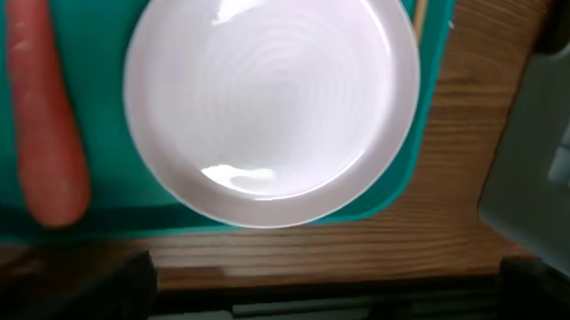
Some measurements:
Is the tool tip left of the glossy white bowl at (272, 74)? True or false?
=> False.
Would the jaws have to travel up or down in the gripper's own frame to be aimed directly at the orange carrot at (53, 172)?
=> down
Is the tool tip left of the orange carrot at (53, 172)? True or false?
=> False.
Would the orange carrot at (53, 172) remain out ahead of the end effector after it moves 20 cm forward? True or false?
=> False.
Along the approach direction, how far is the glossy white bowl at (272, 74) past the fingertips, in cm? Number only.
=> 16.0
